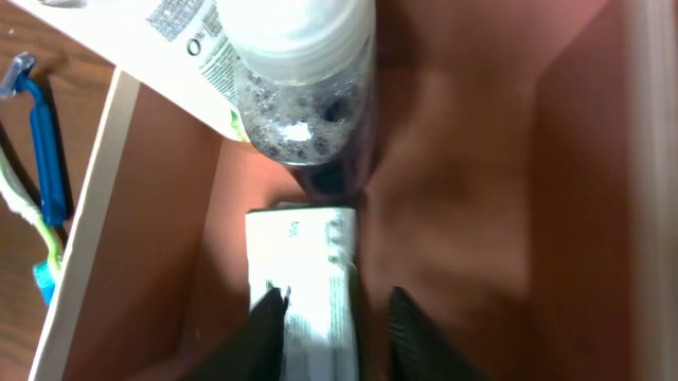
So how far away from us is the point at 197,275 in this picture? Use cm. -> 20.3cm
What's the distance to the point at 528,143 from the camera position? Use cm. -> 19.8cm
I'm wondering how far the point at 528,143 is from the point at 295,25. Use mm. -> 165mm
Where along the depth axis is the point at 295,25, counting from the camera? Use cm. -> 8.7cm
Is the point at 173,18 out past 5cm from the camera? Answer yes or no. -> yes
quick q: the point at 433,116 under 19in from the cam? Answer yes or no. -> yes
